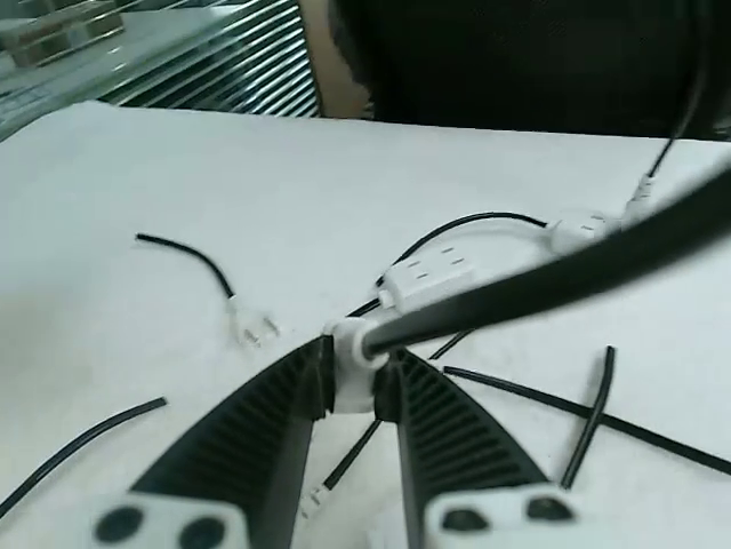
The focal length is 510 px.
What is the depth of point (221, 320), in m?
0.319
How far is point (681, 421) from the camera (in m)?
0.227
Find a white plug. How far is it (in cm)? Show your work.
Position in the image: (438, 273)
Edge pixels: (379, 296), (469, 260)
Size in pixels = sqrt((469 - 379)**2 + (296 - 260)**2) = 97 px
Real size ~ 5.6 cm
Depth = focal length * real size / size in pixels = 510 * 5.6 / 97 = 29.4 cm
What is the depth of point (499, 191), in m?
0.386
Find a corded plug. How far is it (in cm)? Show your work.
Position in the image: (252, 326)
Edge pixels: (234, 334), (261, 311)
Size in pixels = sqrt((261 - 234)**2 + (334 - 311)**2) = 35 px
Real size ~ 2.0 cm
Depth = focal length * real size / size in pixels = 510 * 2.0 / 35 = 29.1 cm
